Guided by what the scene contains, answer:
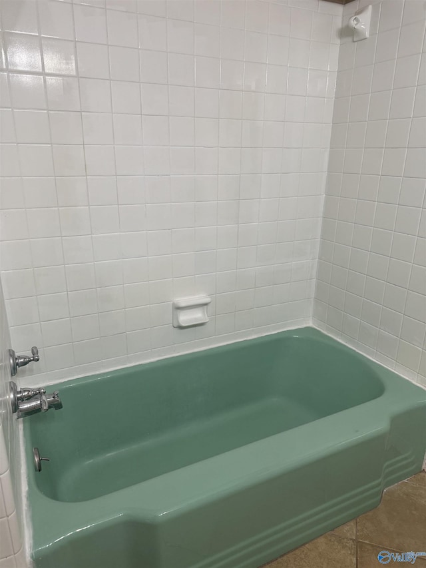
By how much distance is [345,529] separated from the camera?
143cm

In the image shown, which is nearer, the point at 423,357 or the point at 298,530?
the point at 298,530

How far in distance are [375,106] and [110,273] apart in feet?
4.33

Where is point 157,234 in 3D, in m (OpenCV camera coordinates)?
(-0.23, -0.21, 1.64)

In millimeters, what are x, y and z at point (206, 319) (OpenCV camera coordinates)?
(-33, 169, 1826)

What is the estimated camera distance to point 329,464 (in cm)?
131

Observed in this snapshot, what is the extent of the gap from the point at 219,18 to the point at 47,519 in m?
1.78

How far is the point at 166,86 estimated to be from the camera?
148 centimetres

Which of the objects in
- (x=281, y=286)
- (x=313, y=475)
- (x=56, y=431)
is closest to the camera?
(x=313, y=475)

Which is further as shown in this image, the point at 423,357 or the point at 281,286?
the point at 281,286

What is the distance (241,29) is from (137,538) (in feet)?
5.96

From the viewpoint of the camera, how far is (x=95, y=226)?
4.95 ft

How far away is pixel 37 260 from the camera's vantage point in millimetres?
1450

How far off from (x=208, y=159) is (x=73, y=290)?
0.78 meters

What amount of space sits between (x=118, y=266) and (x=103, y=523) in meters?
0.92

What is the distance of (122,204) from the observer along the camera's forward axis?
1.53m

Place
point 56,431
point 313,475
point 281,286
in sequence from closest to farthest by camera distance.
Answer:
point 313,475 < point 56,431 < point 281,286

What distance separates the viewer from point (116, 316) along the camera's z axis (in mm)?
1659

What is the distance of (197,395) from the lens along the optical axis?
190cm

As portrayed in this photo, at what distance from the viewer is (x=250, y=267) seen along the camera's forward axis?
6.25ft

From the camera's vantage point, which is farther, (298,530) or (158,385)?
(158,385)

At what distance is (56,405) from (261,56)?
1.59 meters

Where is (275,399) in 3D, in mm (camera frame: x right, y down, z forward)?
(335, 619, 2084)
